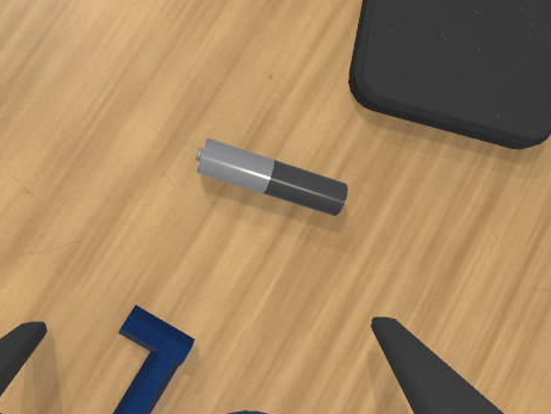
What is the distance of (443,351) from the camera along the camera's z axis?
0.14 metres

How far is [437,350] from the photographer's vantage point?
13.9 centimetres

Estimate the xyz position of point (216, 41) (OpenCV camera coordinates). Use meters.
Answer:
(-0.019, -0.051, 0.134)

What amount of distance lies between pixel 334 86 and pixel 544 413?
5.08 inches

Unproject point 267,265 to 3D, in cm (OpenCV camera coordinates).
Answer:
(-0.3, 1.8, 12.9)

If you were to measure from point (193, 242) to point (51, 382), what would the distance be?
5.5 centimetres

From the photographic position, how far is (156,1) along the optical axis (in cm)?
13.1

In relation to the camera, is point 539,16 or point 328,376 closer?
point 328,376

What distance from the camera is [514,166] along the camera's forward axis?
0.15 meters

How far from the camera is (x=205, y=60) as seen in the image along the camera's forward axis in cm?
13.2

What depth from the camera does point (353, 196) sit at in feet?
0.45

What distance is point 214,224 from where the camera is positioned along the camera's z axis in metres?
0.13

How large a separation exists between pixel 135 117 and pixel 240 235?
47 millimetres

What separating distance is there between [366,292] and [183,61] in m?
0.09

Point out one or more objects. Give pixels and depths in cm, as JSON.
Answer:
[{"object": "battery", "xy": [271, 177], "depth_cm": 12.2}, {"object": "hex key", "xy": [136, 396], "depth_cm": 10.8}]

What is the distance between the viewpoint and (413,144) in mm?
145
